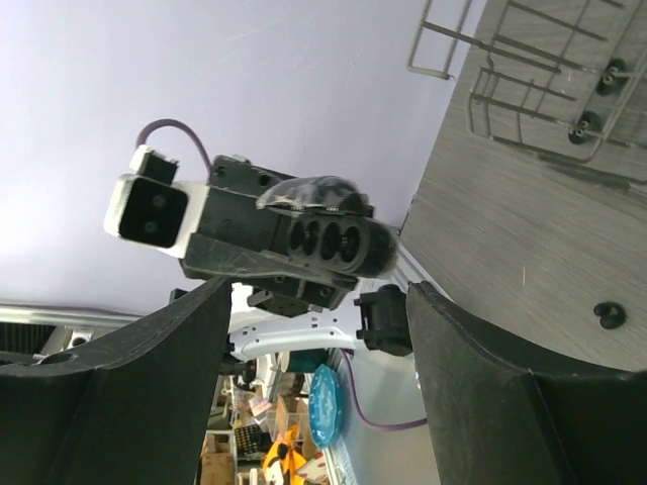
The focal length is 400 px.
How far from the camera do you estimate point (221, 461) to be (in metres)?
3.842

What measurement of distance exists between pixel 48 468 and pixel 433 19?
2.619 feet

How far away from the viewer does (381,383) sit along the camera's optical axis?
0.770 meters

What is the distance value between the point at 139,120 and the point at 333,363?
70.6 cm

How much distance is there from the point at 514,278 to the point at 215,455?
4.231m

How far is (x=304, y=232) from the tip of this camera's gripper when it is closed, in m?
0.035

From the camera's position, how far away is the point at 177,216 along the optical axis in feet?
0.848

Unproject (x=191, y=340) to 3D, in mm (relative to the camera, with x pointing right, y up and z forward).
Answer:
(-35, -26, 104)

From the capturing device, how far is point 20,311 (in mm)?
730

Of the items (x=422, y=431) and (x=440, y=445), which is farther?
(x=422, y=431)

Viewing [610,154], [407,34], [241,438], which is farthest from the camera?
[241,438]

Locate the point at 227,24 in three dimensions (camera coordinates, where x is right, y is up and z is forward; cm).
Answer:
(-15.5, 34.7, 62.7)

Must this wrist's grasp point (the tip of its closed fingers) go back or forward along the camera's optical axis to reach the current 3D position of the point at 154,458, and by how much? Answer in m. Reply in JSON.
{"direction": "back", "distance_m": 0.066}

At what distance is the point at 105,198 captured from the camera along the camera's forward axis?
700 mm

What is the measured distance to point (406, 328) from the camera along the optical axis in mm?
525

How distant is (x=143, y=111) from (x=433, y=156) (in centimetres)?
50.6

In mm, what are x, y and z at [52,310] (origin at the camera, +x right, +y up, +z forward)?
(-526, -133, 755)

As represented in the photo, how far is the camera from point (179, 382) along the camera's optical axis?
96 mm

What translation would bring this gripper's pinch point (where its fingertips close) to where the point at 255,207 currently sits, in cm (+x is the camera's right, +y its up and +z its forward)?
(-4.1, 4.0, 10.2)

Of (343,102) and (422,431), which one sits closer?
(422,431)

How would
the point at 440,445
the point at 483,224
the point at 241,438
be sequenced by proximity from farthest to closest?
1. the point at 241,438
2. the point at 483,224
3. the point at 440,445

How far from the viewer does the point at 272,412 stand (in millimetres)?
3302

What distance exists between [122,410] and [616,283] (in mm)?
437

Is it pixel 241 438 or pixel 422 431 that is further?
pixel 241 438

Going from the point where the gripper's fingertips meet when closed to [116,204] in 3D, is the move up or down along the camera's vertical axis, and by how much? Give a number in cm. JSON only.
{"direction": "up", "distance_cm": 4.1}

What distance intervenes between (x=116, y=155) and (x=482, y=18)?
0.650 meters

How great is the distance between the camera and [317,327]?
1.781ft
